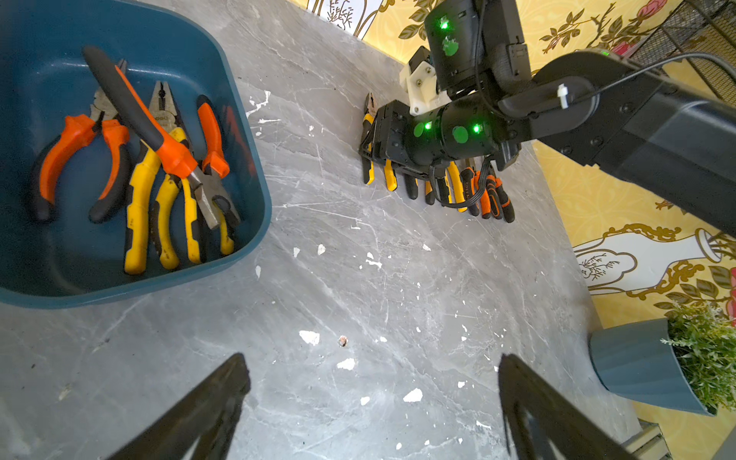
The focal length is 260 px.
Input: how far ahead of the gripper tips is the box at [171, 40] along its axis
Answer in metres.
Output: About 0.247 metres
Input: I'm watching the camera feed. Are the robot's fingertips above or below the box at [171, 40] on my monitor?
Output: Below
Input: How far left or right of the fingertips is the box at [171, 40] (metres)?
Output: Left 0.201 metres
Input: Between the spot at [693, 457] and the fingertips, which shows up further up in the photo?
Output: The fingertips
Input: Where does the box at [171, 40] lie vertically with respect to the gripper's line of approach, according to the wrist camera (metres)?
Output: Up 0.125 metres
